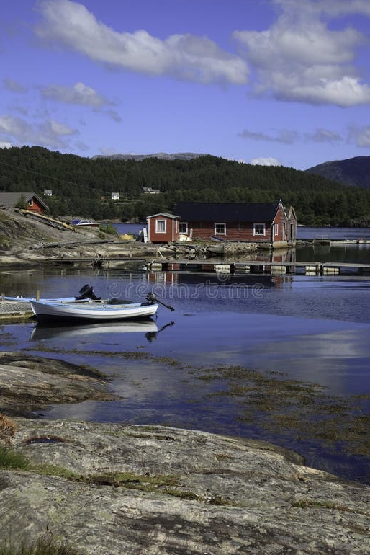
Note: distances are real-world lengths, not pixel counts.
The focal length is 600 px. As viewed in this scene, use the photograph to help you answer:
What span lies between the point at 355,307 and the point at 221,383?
70.9ft

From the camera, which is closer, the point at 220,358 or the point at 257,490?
the point at 257,490

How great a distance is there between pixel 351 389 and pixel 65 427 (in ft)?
37.2

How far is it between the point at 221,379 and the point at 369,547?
14.2 metres

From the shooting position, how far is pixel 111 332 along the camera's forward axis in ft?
104

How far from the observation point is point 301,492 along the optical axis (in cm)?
977

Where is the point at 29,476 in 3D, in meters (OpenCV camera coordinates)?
(-2.20, 2.81, 8.53)

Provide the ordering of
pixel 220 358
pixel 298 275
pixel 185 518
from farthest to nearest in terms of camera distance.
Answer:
pixel 298 275
pixel 220 358
pixel 185 518

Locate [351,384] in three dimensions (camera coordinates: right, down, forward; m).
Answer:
(5.77, 3.70, 20.76)

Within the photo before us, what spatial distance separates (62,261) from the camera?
69.1 meters

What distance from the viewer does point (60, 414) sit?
15.6 metres

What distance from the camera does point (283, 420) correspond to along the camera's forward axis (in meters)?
16.7

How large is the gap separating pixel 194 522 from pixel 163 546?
83 centimetres

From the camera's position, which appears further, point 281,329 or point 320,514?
point 281,329

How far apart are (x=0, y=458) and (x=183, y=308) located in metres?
31.3

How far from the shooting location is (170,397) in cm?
1911

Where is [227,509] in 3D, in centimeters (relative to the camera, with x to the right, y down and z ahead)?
(58, 318, 820)

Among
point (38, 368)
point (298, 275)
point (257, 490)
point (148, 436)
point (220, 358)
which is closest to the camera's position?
point (257, 490)

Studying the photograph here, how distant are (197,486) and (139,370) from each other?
13673 millimetres

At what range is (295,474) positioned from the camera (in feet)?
36.9

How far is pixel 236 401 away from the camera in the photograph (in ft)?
61.6

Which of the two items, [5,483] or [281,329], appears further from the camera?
[281,329]

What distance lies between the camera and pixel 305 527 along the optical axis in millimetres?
7800
